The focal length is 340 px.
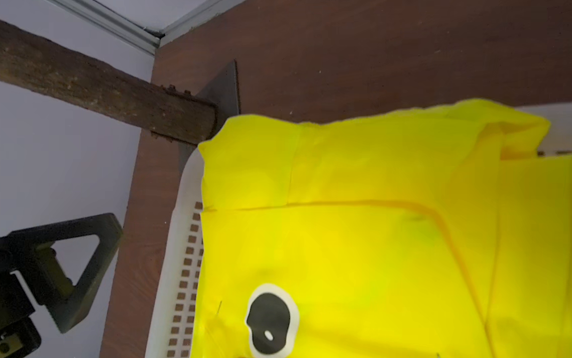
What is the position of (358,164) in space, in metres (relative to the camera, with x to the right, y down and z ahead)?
(0.034, -0.006, 0.173)

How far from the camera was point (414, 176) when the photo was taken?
15.6 cm

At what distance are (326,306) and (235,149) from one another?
11.4 cm

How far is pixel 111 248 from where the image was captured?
176mm

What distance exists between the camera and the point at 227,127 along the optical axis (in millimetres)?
247

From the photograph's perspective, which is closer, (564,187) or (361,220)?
(564,187)

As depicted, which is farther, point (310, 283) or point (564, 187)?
point (310, 283)

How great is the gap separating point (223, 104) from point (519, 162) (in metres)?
0.39

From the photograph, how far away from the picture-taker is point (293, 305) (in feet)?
0.69

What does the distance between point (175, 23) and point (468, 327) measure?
64.5 cm

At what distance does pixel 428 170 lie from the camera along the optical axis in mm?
153

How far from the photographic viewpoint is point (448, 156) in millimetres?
150

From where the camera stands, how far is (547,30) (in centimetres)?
26.4

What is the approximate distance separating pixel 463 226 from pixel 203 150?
7.22 inches

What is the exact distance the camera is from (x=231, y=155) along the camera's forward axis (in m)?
0.24

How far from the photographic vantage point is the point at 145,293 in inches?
20.92

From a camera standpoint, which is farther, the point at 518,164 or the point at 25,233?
the point at 25,233

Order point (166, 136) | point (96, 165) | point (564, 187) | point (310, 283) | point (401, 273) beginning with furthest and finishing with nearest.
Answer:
point (96, 165) > point (166, 136) > point (310, 283) > point (401, 273) > point (564, 187)

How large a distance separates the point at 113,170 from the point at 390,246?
0.63 m

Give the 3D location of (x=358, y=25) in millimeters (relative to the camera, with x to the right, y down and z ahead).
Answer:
(67, -138, 364)

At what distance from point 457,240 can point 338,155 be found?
0.06 m

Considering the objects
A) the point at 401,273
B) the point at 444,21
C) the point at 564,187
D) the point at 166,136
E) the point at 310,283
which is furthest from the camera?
the point at 166,136

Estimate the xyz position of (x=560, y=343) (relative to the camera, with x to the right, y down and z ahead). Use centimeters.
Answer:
(10.0, 5.8, 13.8)
